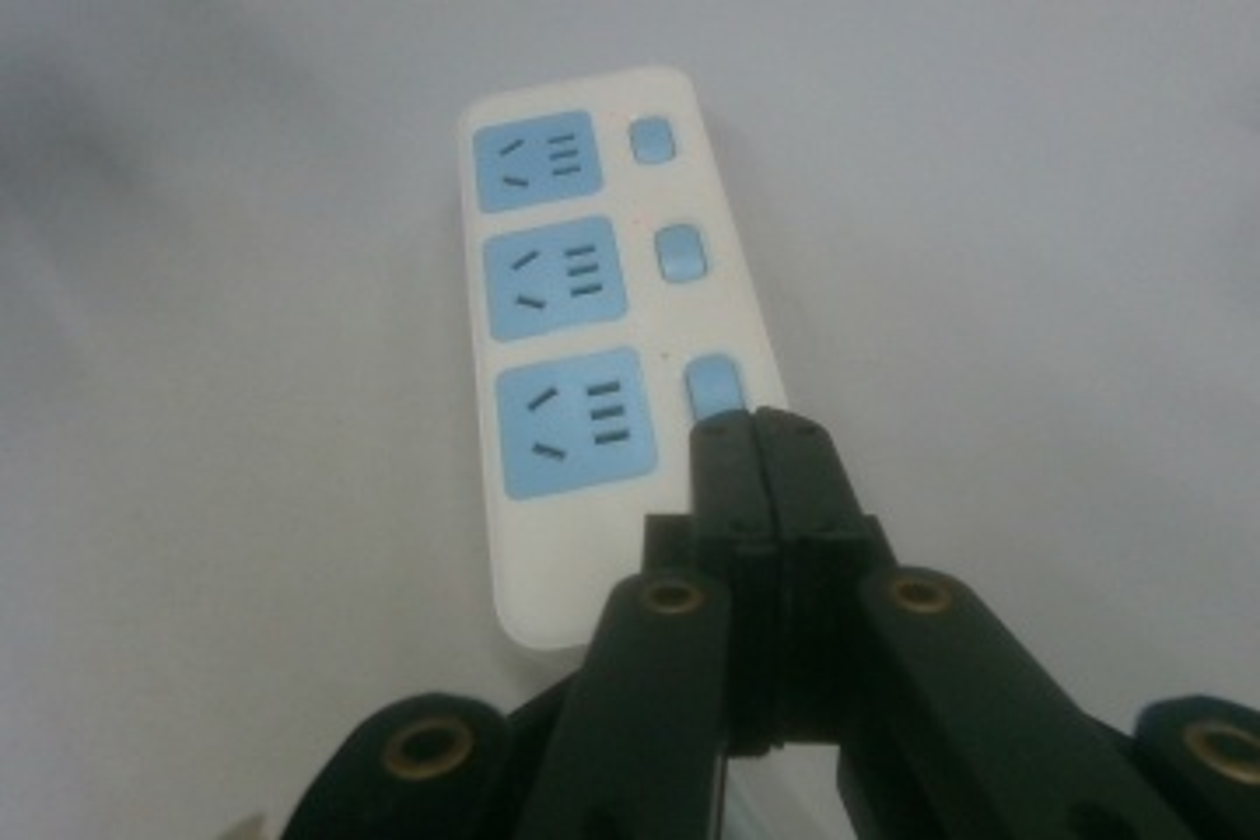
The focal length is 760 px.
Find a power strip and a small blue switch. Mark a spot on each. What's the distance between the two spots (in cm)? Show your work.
Power strip: pixel (617, 320), depth ≈ 18.6 cm
Small blue switch: pixel (715, 386), depth ≈ 17.5 cm
Offset in the image plane ≈ 2.9 cm
Depth offset = 18.6 - 17.5 = 1.1 cm
Distance = sqrt(offset in the image plane^2 + depth offset^2) = sqrt(2.9^2 + 1.1^2) = 3.1 cm
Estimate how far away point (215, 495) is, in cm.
20.3
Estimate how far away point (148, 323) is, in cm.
23.0
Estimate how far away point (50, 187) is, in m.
0.26
